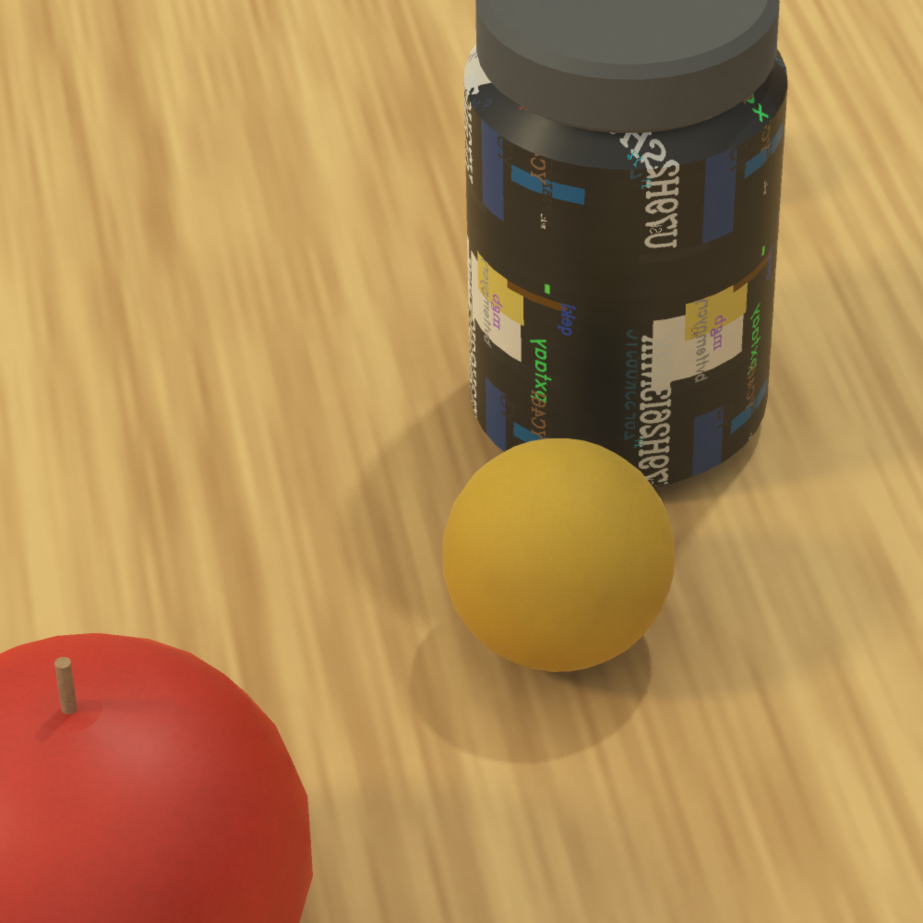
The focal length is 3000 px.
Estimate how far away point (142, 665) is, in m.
0.481
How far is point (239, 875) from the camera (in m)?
0.467
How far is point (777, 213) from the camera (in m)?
0.583
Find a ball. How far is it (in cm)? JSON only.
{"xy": [558, 555], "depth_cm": 54.0}
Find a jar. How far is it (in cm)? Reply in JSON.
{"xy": [624, 224], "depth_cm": 55.7}
